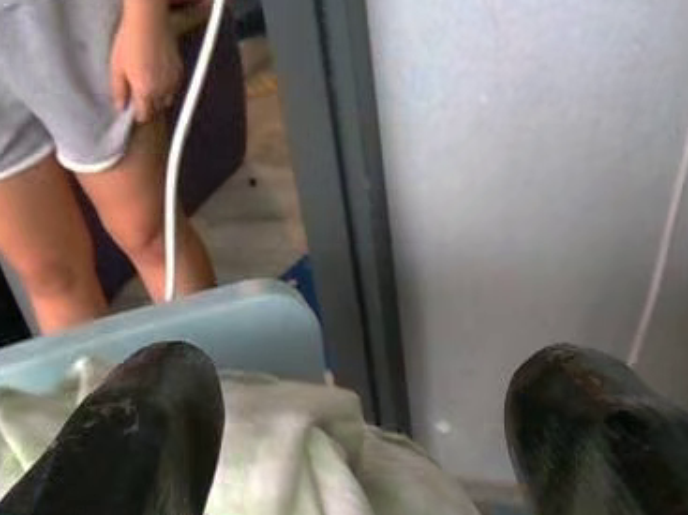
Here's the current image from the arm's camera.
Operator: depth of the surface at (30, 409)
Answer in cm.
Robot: I'd estimate 29.1 centimeters.
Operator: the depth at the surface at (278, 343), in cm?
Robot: It's about 46.3 centimeters away.
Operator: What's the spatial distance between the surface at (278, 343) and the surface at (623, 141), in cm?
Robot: Best guess: 43.4 centimeters.
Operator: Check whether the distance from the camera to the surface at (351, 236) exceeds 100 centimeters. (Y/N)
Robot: N.
